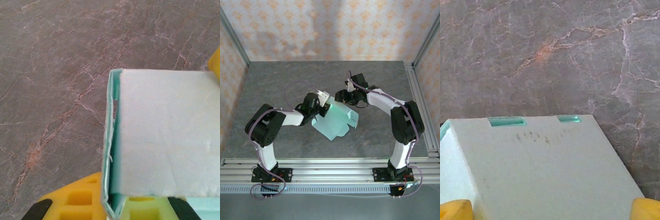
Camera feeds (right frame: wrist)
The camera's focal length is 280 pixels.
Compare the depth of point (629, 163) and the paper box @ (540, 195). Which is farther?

That's point (629, 163).

